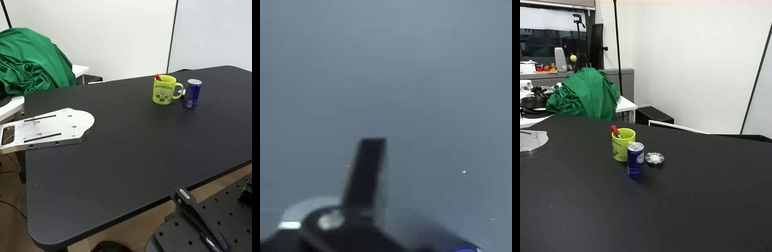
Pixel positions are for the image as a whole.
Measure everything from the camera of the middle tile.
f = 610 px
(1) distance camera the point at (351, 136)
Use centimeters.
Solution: 64.7 cm
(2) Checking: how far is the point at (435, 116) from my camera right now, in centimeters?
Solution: 64.0 cm
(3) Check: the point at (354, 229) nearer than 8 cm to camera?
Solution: no
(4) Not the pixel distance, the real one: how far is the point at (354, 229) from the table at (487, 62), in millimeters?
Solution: 533 mm
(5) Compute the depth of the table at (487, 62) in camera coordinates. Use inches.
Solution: 24.8 in
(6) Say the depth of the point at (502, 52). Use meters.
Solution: 0.627 m
